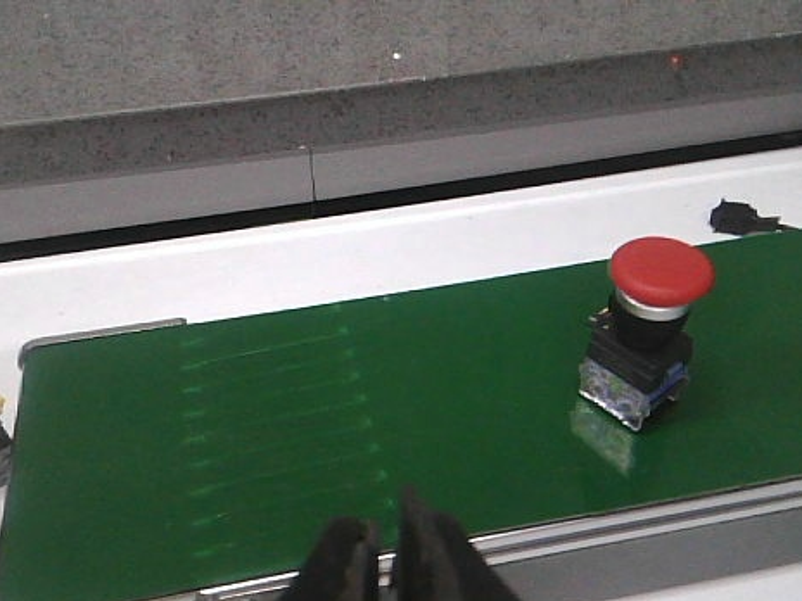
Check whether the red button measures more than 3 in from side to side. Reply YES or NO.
NO

